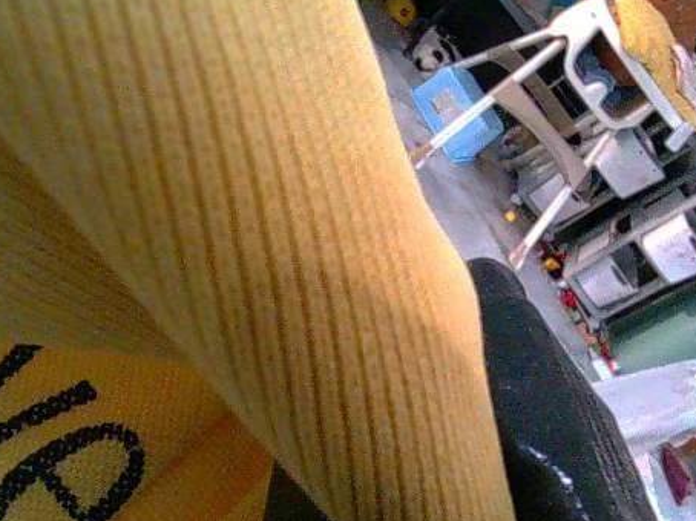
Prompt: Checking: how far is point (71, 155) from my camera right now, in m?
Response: Somewhere near 0.063 m.

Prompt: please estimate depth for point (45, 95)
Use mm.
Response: I'd say 62 mm.

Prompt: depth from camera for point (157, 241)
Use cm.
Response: About 6.4 cm from the camera.

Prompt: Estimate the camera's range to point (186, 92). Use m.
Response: That's 0.062 m.

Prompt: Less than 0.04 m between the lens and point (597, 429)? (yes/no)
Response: No

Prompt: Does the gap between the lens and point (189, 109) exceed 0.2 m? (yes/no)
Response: No

